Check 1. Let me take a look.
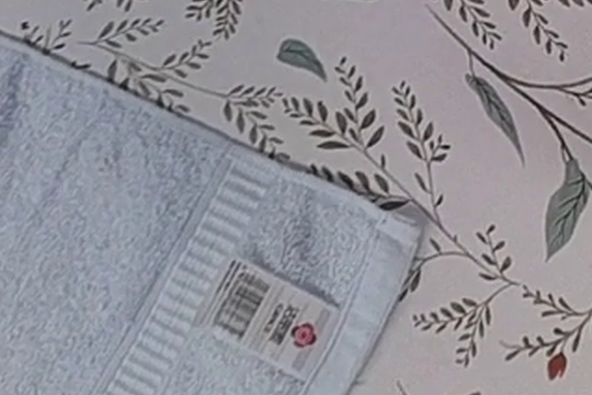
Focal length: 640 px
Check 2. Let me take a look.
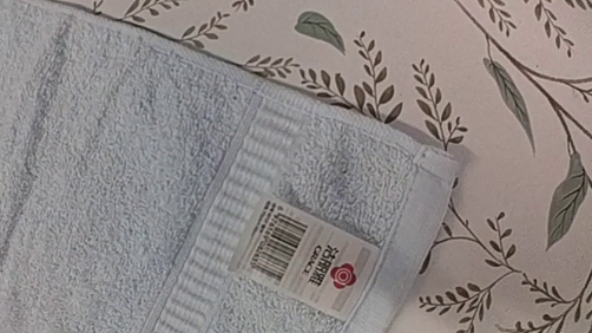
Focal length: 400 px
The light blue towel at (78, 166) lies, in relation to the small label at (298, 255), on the left side of it in the image.
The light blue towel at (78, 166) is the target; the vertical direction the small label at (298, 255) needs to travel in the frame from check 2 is up.
